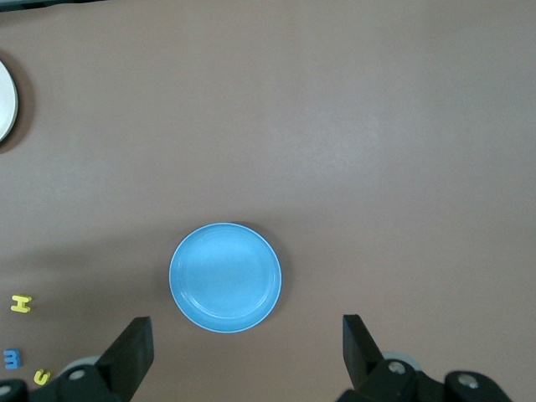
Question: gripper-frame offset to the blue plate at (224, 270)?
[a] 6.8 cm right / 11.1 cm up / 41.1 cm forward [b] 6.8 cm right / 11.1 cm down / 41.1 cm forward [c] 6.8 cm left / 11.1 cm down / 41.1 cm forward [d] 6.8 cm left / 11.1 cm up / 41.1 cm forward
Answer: c

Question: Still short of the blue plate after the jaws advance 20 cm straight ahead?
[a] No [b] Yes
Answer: b

